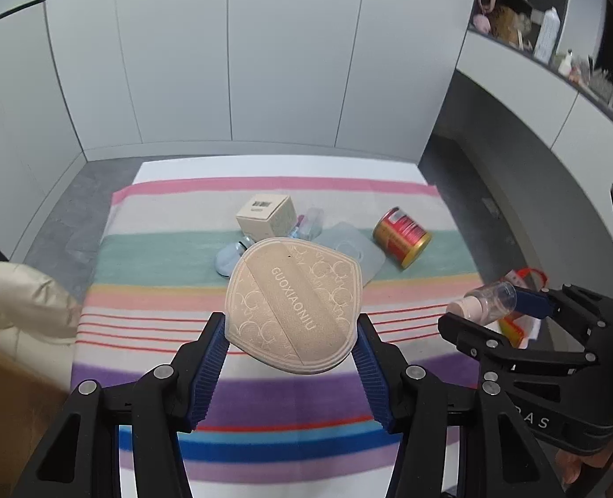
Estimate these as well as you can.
Question: how far away is the spot at x=325, y=173 from the camera in this shot
(1) 9 inches
(2) 18 inches
(3) 5 inches
(4) 3 inches
Answer: 2

Question: Next, the distance between the spot at x=77, y=99 and the spot at x=227, y=104.
(1) 31 inches
(2) 22 inches
Answer: 1

Question: How distant is the spot at x=302, y=289 from the spot at x=120, y=232?
(1) 9 inches
(2) 13 inches
Answer: 2

Question: How much depth separates the spot at x=302, y=289 from the spot at x=227, y=104?
(1) 34 inches
(2) 68 inches
Answer: 1

Question: Seen from the camera, which is farther off, the spot at x=440, y=169 or the spot at x=120, y=232?
(1) the spot at x=120, y=232
(2) the spot at x=440, y=169
Answer: 2

Question: Depth estimate for the spot at x=427, y=36, please.
(1) 9 inches
(2) 16 inches
(3) 28 inches
Answer: 3

Question: Please tell me the depth of the spot at x=77, y=99 as seen from the camera.
(1) 32 inches
(2) 15 inches
Answer: 1

